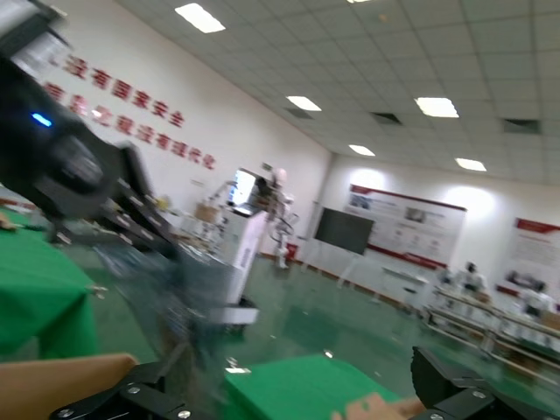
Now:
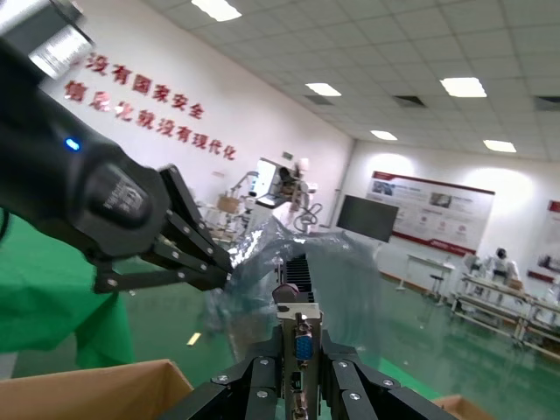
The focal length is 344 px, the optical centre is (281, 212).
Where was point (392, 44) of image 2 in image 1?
[370, 62]
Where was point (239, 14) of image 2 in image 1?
[223, 27]
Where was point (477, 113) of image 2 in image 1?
[449, 132]
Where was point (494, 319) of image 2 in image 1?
[464, 332]
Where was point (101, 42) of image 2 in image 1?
[81, 46]
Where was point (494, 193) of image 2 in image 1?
[466, 210]
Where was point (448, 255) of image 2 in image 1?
[421, 268]
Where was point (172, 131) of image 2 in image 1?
[151, 138]
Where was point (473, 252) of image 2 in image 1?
[445, 266]
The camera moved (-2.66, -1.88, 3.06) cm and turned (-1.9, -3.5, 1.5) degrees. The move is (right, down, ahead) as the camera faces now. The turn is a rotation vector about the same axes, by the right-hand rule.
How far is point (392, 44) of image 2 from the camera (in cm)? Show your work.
Match in image 1: (370, 62)
Lens distortion: small
Without the rotation = (370, 62) rotated by (1.9, 3.5, -1.5) degrees = (390, 43)
Shift in x = 390 - 392 = -2 px, too small to triangulate
Depth ≈ 516.3 cm
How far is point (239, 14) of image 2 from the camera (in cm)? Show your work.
Match in image 1: (223, 27)
Lens distortion: small
Without the rotation = (223, 27) rotated by (1.9, 3.5, -1.5) degrees = (239, 15)
Shift in y = 15 - 14 = 1 px, too small to triangulate
Depth ≈ 566.2 cm
